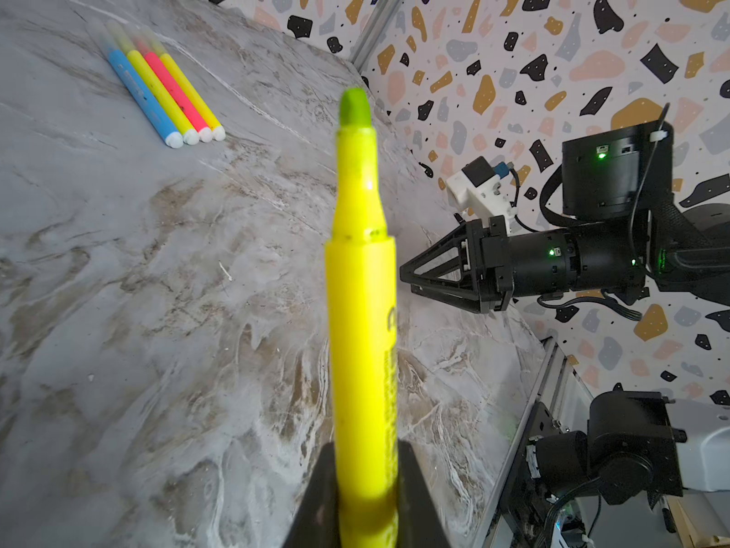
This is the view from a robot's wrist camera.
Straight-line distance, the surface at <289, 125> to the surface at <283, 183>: 11.5 centimeters.
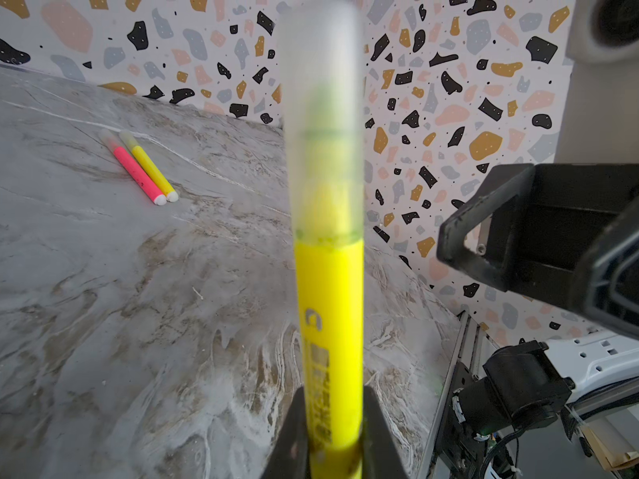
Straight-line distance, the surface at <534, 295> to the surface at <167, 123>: 59.0 centimeters.
